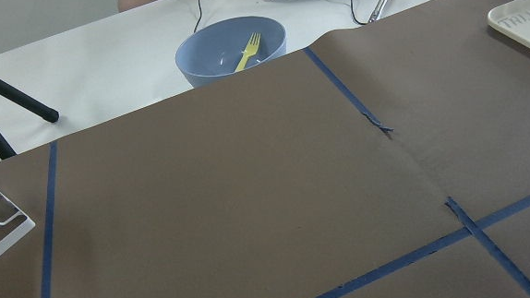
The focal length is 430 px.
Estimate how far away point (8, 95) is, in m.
0.76
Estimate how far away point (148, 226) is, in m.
0.47
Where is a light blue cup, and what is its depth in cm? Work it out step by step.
Pixel: (208, 57)
Endpoints: (178, 66), (282, 26)
Apparent span = √((282 - 178)² + (66 - 26)²) = 111 px
Physical span ≈ 19.6 cm
Depth = focal length × physical span / apparent span = 430 × 19.6 / 111 = 75.9 cm
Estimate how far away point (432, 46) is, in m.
0.61
